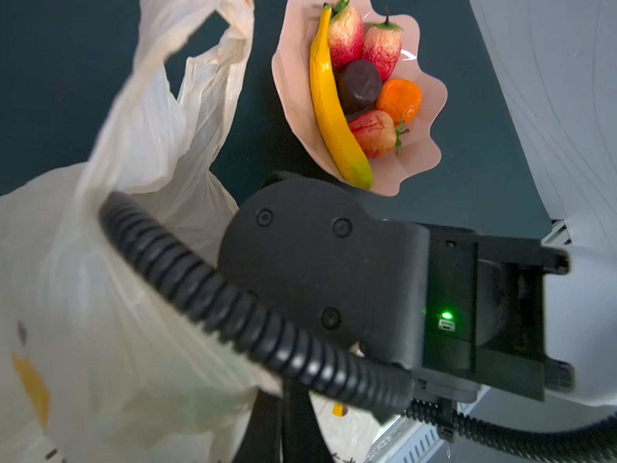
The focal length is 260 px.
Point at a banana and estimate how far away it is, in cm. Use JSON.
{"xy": [350, 158], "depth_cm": 28.6}
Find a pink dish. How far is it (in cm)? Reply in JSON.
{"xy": [417, 158], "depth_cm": 33.2}
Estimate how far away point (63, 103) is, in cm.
24.1
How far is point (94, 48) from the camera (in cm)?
25.5
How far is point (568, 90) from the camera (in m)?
0.48
